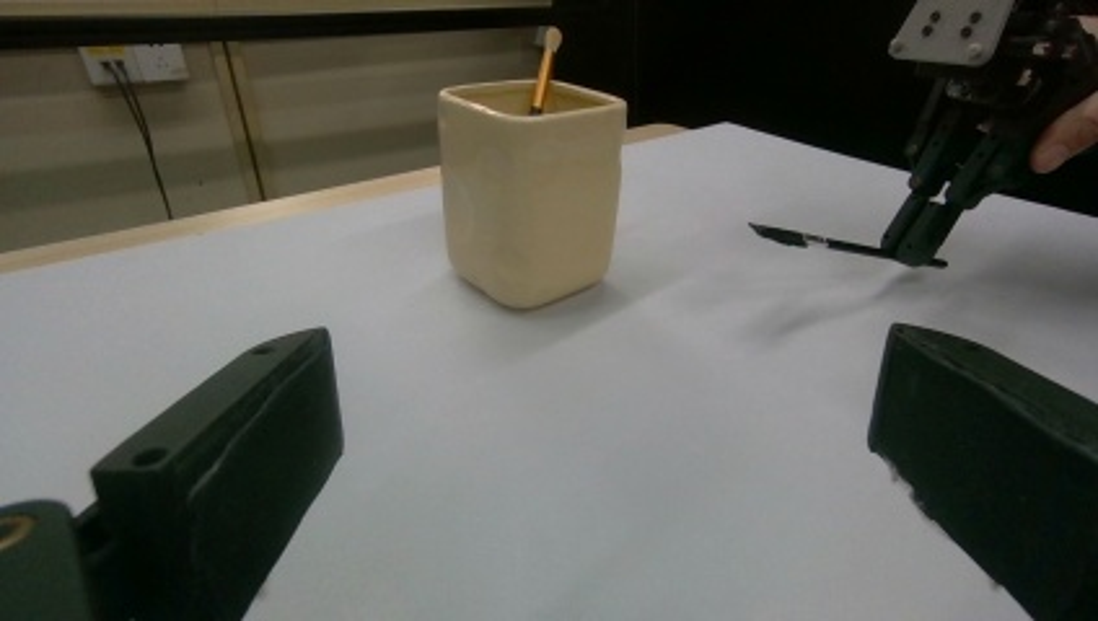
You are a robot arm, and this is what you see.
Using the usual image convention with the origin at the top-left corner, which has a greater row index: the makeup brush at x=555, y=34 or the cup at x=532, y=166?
the cup
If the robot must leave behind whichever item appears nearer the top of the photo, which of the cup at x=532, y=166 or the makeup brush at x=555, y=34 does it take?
the cup
